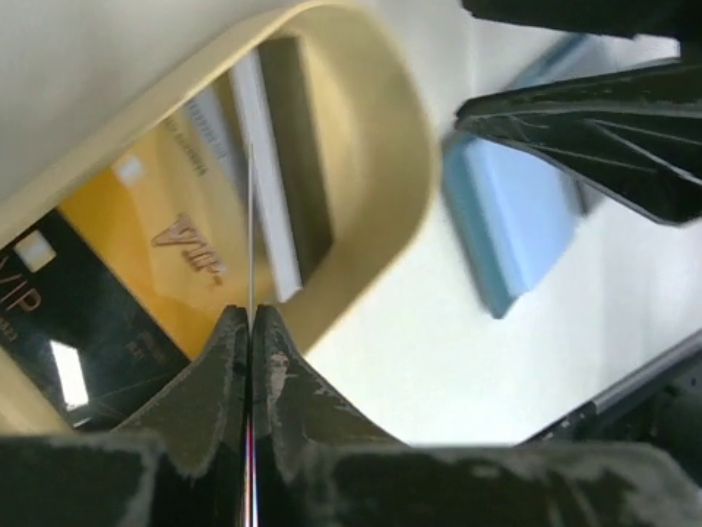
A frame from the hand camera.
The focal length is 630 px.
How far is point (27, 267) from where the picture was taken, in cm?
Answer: 18.9 cm.
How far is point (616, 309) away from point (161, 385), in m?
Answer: 0.343 m.
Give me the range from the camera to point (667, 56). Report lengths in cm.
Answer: 41.1 cm.
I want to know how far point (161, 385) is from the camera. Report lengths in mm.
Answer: 228 mm.
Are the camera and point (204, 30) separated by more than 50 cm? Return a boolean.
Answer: False
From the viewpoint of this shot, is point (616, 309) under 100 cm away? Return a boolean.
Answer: True
